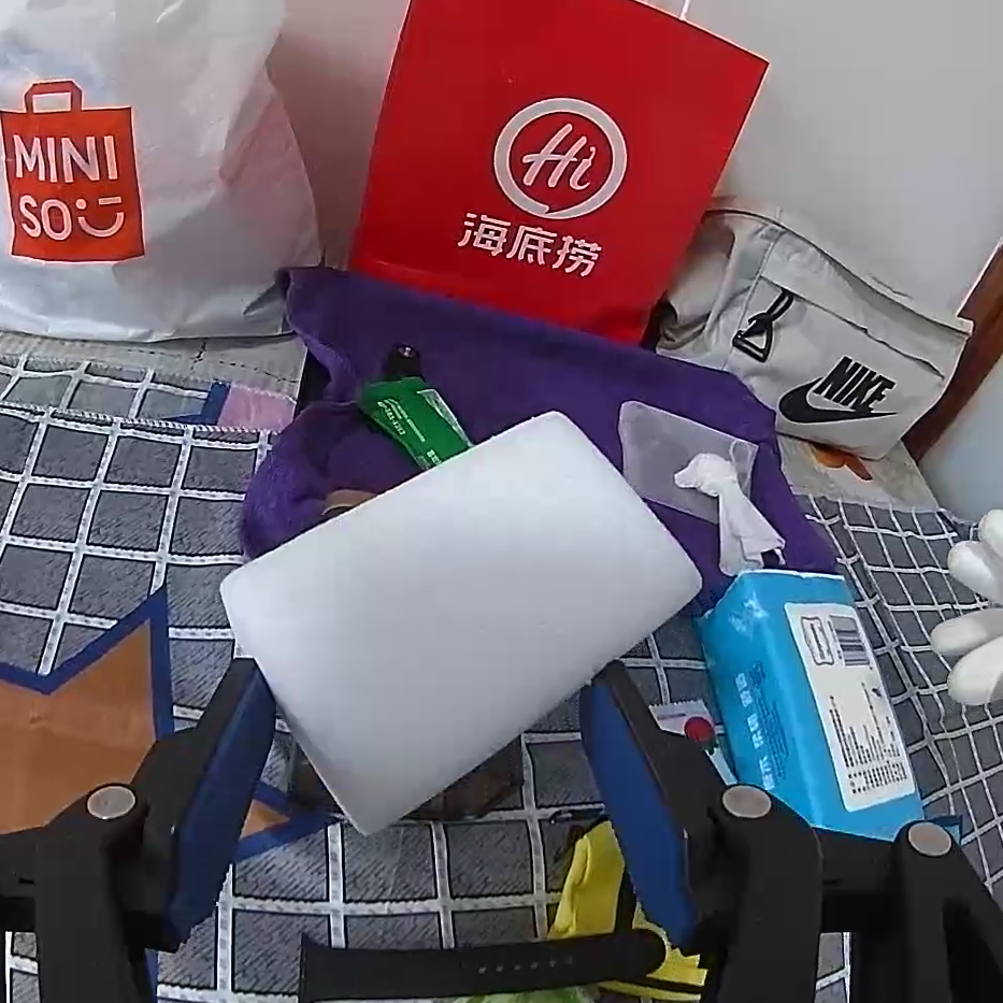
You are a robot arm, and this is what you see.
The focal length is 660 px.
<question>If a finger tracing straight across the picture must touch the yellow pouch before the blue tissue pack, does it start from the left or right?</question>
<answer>left</answer>
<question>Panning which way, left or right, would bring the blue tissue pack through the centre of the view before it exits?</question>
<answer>right</answer>
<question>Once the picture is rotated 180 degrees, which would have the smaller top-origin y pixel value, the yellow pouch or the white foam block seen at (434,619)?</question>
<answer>the yellow pouch</answer>
